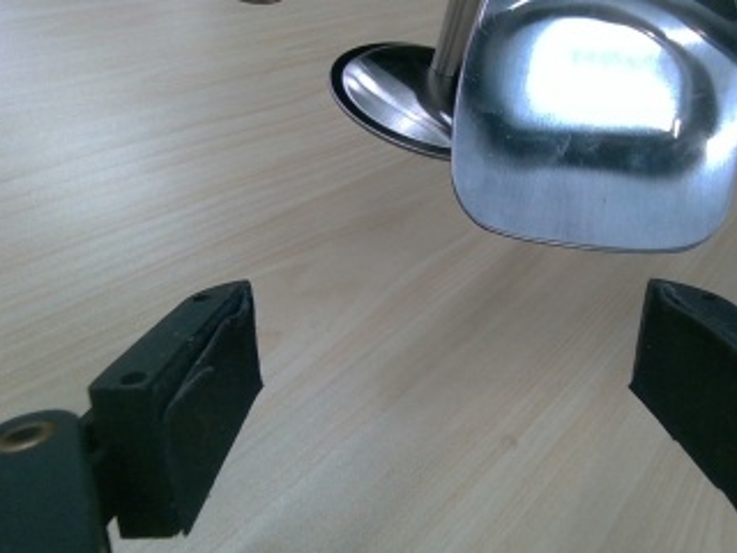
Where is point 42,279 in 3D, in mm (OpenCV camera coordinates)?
(-122, 1, 194)

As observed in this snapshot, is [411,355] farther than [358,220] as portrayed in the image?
No

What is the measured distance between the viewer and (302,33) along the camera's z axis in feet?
1.215

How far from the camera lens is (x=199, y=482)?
7.5cm

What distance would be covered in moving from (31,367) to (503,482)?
16.2 centimetres

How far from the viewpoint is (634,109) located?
13.2 cm

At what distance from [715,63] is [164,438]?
0.513 ft

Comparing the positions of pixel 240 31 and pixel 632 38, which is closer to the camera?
pixel 632 38

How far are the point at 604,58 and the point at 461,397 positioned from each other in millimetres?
122

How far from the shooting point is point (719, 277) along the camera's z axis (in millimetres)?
263

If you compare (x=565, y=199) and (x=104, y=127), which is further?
(x=104, y=127)

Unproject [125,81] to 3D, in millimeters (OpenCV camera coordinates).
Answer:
(-137, -110, 290)

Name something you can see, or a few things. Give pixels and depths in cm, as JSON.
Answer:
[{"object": "glossy blade", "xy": [599, 120], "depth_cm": 13.3}]

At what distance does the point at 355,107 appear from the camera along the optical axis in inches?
12.10

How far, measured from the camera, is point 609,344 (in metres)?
0.217

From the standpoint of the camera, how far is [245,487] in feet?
0.509

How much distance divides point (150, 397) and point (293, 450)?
0.110m

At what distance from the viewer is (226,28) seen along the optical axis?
0.355m
